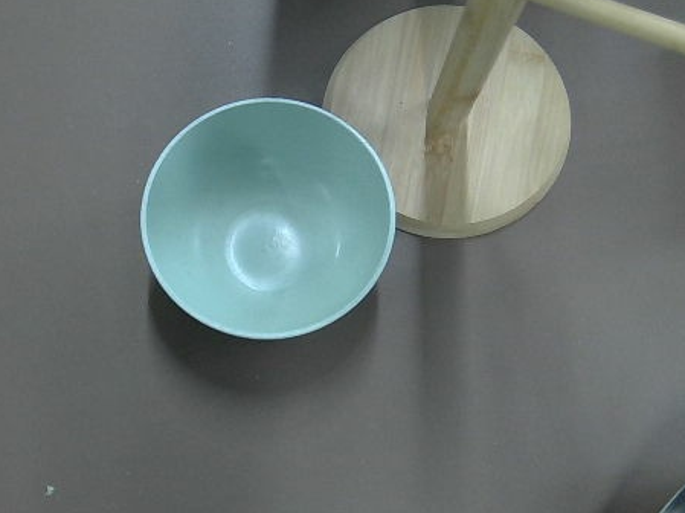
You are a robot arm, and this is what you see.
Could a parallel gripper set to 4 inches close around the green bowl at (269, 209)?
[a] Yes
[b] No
[b] No
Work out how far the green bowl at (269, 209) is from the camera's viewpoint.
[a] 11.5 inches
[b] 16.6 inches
[b] 16.6 inches
